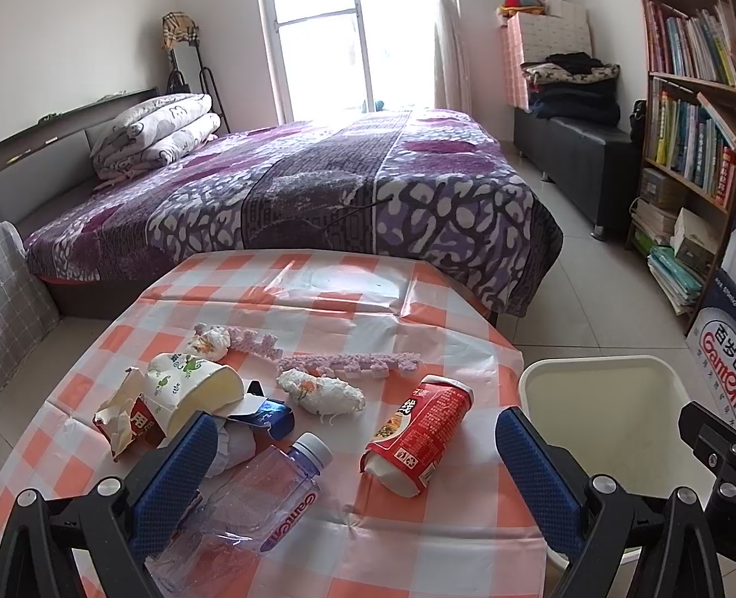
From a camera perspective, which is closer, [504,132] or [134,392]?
[134,392]

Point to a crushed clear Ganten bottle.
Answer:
(253, 513)

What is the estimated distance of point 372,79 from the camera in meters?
2.207

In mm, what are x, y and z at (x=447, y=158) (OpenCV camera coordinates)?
(170, -298, 671)

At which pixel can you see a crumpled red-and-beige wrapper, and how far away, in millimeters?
(124, 421), 252 millimeters

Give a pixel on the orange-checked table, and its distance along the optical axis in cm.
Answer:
(392, 579), 17.9 cm

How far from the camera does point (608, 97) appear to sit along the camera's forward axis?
1.210m

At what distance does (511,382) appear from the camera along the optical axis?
11.97 inches

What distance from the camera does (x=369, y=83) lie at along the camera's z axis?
221.7 cm

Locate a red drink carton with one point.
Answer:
(420, 432)

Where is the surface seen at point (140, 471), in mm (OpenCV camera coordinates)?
(-60, 45, 67)

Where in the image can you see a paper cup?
(197, 390)

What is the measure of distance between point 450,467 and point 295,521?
0.130 m

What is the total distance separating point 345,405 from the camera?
0.292 m

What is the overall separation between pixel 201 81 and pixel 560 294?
2.922 metres

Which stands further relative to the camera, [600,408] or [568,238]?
[568,238]

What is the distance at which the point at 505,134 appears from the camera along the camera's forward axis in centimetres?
217.5

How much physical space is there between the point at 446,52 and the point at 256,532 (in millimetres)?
2537

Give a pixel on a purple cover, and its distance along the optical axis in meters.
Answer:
(308, 190), 0.601 meters

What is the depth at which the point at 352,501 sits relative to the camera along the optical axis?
0.235 meters

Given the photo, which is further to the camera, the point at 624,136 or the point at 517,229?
the point at 624,136

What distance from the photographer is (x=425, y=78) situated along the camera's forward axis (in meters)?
2.121

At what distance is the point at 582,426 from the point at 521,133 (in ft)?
7.035
